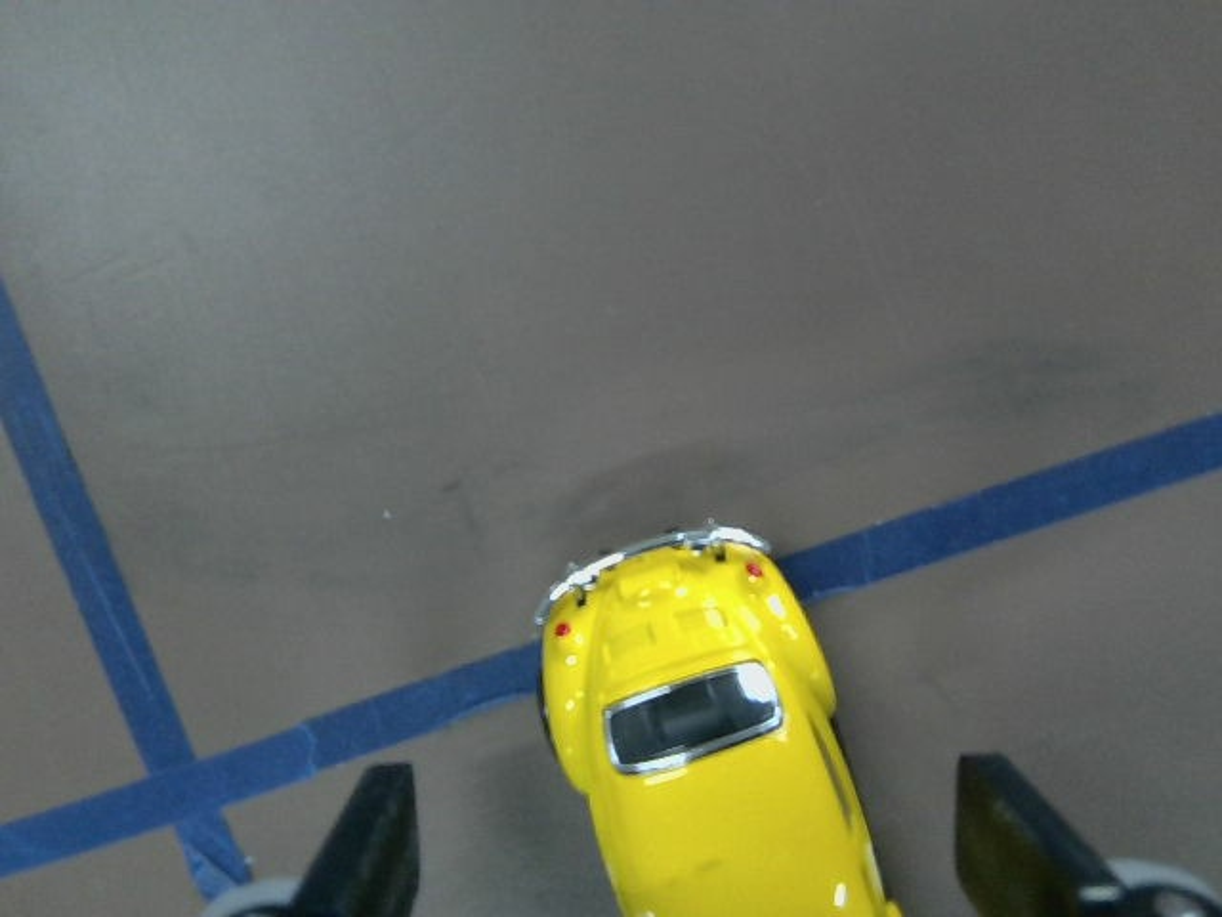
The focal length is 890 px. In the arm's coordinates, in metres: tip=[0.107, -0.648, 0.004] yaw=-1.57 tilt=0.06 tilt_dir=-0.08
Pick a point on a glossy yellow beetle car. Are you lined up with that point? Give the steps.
Glossy yellow beetle car: pixel (707, 784)
Where the gripper would land: (680, 778)
Error right in the picture ~ 0.002 m
Error up in the picture ~ 0.012 m
Picture right, in the arm's axes = (cos(yaw), sin(yaw)) = (cos(-1.57), sin(-1.57)) = (0.001, -1.000)
Picture up, in the arm's axes = (-sin(yaw), cos(yaw)) = (1.000, 0.001)
Move = error right * picture right + error up * picture up = 0.002 * (0.001, -1.000) + 0.012 * (1.000, 0.001) = (0.012, -0.002) m
Target = tip + move = (0.107, -0.648) + (0.012, -0.002) = (0.119, -0.650) m
Length of the move = sqrt(0.012**2 + (-0.002)**2) = 0.012 m
Lined up (within 0.02 m)? 0.012 < 0.02, so yes
